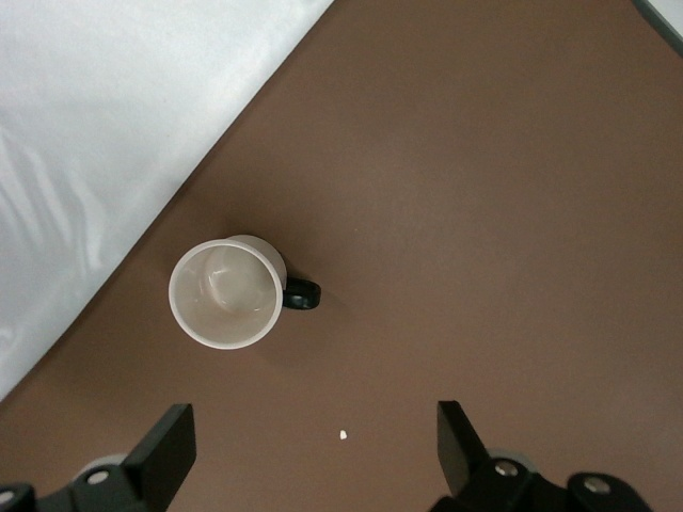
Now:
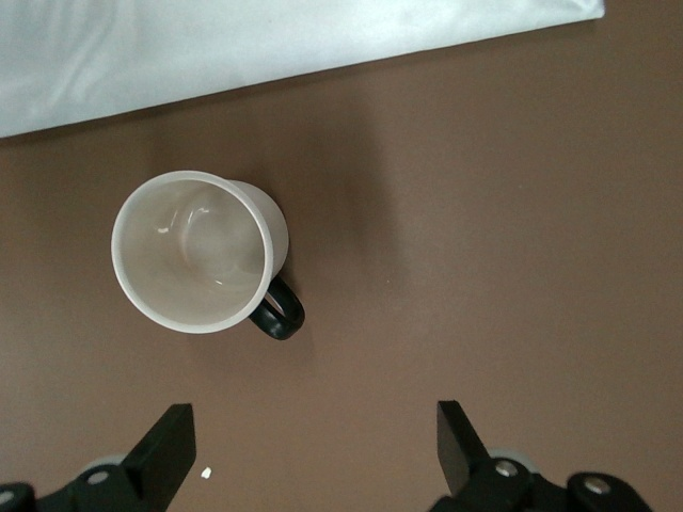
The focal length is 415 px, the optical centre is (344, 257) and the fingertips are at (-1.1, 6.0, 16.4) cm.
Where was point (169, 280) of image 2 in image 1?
[226, 326]
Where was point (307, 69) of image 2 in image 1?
[210, 145]
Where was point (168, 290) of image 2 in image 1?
[230, 331]
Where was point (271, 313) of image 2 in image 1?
[296, 295]
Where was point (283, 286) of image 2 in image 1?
[294, 280]
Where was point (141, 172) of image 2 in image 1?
[161, 280]
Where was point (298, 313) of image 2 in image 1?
[314, 287]
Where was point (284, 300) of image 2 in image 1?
[298, 285]
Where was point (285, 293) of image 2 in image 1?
[299, 283]
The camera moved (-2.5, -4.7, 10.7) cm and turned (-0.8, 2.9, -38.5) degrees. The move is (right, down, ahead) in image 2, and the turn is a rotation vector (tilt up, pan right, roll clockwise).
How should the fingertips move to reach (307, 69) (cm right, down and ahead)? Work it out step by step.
Match in image 1: (210, 145)
Lens distortion: small
Corrected for the turn = (210, 145) rotated by (0.8, -2.9, 38.5) degrees = (291, 71)
Parallax in x = 291 − 307 = -16 px
Pixels from centre = 291 − 344 = -53 px
Depth = (focal length × move right − pixels from centre × move ahead) / parallax = (415 × (-2.5) − (-53) × 10.7) / (-16) = (-1037.5 − (-567.1)) / (-16) = -470.4 / (-16) = 29.4 cm
Right of the camera = (x − centre x) × depth / focal length = (307 − 344) × 29.4 / 415 = -2.6 cm
Down from the camera = (y − centre y) × depth / focal length = (69 − 257) × 29.4 / 415 = -13.3 cm
Offset = (right, down, depth) − fingertips = (-2.6, -13.3, 29.4) − (-1.1, 6.0, 16.4) = (-1.5, -19.3, 13.0) cm
Between the fingers? no
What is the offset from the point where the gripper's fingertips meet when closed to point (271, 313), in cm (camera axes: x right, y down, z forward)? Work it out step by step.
Match in image 1: (296, 295)
Lens distortion: small
Corrected for the turn = (296, 295) rotated by (0.8, -2.9, 38.5) degrees = (265, 245)
Parallax in y = 245 − 313 = -68 px
Pixels from centre = 245 − 257 = -12 px
Depth = (focal length × move down − pixels from centre × move ahead) / parallax = (415 × (-4.7) − (-12) × 10.7) / (-68) = (-1950.5 − (-128.4)) / (-68) = -1822.1 / (-68) = 26.8 cm
Right of the camera = (x − centre x) × depth / focal length = (271 − 344) × 26.8 / 415 = -4.7 cm
Down from the camera = (y − centre y) × depth / focal length = (313 − 257) × 26.8 / 415 = 3.6 cm
Offset = (right, down, depth) − fingertips = (-4.7, 3.6, 26.8) − (-1.1, 6.0, 16.4) = (-3.6, -2.4, 10.4) cm
Between the fingers? no
